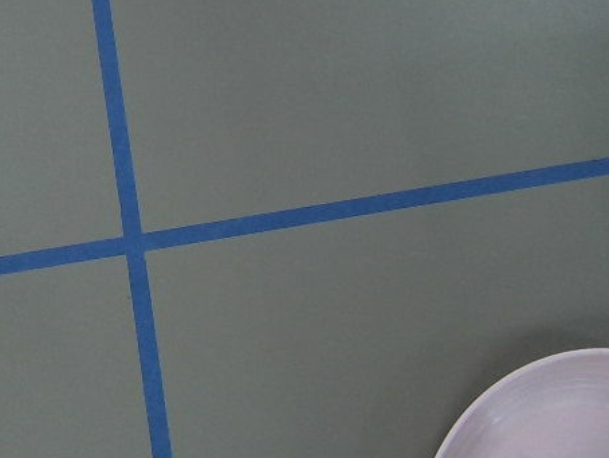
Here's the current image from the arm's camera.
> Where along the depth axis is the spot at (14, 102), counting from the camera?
35.7 cm
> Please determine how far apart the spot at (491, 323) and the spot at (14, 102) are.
29.9 cm
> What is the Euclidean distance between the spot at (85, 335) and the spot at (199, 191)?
10.0 cm
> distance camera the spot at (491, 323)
35.0 cm
